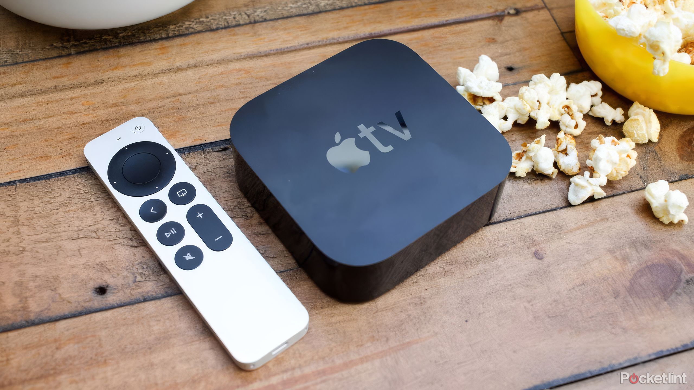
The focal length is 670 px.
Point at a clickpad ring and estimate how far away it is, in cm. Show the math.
Location: (141, 168)
Edges: (108, 178), (175, 159)
Apparent size = √((175 - 108)² + (178 - 159)²) = 70 px
Physical size ≈ 3.1 cm
Distance from the camera = focal length × physical size / apparent size = 670 × 3.1 / 70 = 29.7 cm
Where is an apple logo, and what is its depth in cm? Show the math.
Location: (347, 155)
Edges: (328, 149), (368, 162)
Apparent size = √((368 - 328)² + (162 - 149)²) = 42 px
Physical size ≈ 1.8 cm
Distance from the camera = focal length × physical size / apparent size = 670 × 1.8 / 42 = 28.7 cm
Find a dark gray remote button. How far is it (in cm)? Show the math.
Location: (209, 227)
Edges: (191, 207), (226, 248)
Apparent size = √((226 - 191)² + (248 - 207)²) = 54 px
Physical size ≈ 2.3 cm
Distance from the camera = focal length × physical size / apparent size = 670 × 2.3 / 54 = 28.5 cm
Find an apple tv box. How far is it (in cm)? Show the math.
Location: (367, 166)
Edges: (234, 155), (504, 178)
Apparent size = √((504 - 234)² + (178 - 155)²) = 271 px
Physical size ≈ 11.5 cm
Distance from the camera = focal length × physical size / apparent size = 670 × 11.5 / 271 = 28.4 cm
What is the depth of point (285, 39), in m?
0.359
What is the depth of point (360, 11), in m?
0.372
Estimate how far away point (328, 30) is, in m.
0.363
